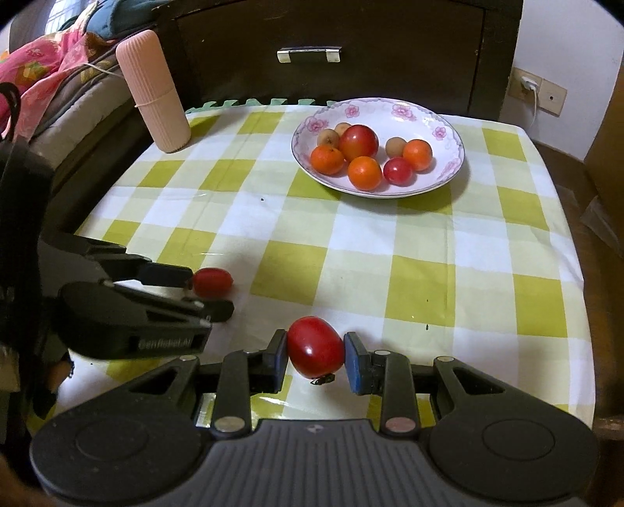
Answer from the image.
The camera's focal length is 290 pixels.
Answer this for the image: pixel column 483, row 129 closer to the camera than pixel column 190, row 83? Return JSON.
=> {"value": true}
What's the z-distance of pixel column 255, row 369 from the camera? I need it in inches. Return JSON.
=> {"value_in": 3.9}
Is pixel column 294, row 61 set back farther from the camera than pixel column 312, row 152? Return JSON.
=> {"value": true}
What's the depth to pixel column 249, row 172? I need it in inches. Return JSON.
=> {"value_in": 12.7}
